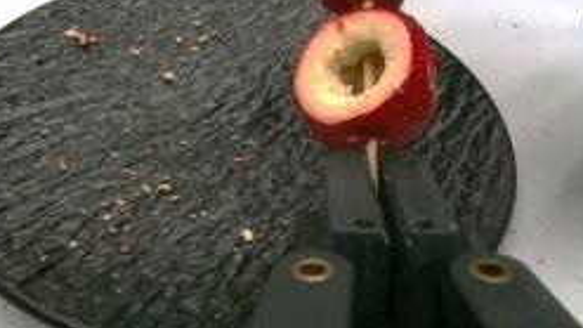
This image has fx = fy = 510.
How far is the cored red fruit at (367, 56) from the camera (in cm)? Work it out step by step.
Actual size: about 2.5 cm
Edge pixels: (367, 10), (367, 140)
Size in pixels = 140 - 10 = 130 px
Depth = focal length * actual size / size in pixels = 510 * 2.5 / 130 = 9.8 cm
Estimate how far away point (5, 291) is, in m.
0.127
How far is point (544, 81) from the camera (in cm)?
28.3
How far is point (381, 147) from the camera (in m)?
0.101
